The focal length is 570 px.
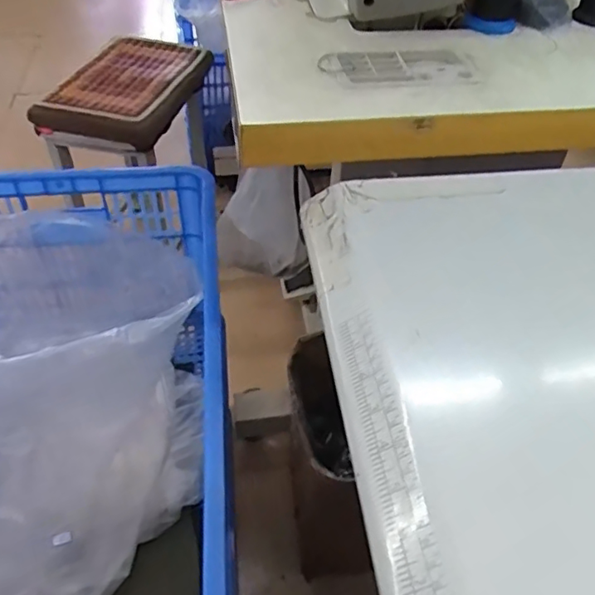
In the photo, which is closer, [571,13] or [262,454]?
[571,13]

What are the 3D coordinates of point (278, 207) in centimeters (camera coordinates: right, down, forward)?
(-3.1, -14.7, 92.0)

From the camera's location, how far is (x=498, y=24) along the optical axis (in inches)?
26.67

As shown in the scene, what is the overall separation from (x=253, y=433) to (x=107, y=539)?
1.273ft

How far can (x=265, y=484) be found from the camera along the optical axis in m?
1.07

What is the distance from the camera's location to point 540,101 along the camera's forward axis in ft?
1.89

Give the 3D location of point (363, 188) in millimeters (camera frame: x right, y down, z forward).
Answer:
(59, -97, 497)

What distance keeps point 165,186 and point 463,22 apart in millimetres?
446

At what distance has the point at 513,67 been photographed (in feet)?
1.99

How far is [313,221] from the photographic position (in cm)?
49.8

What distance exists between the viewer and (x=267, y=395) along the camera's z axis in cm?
103.4

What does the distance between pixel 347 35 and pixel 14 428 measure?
0.56m

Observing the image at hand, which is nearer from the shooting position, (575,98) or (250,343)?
(575,98)

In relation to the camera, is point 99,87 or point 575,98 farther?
point 99,87

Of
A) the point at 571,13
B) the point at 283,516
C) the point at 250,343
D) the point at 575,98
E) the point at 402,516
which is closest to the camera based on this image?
the point at 402,516

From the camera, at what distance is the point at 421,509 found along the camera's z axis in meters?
0.32

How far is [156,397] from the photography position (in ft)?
2.65

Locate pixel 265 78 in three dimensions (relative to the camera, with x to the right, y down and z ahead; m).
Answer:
(-0.035, -0.234, 0.590)

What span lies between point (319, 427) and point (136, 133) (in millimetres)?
621

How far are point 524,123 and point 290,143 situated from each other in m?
0.23

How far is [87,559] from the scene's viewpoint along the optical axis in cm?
69.1

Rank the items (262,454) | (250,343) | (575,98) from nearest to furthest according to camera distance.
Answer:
(575,98) → (262,454) → (250,343)

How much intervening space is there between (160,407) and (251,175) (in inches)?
14.73
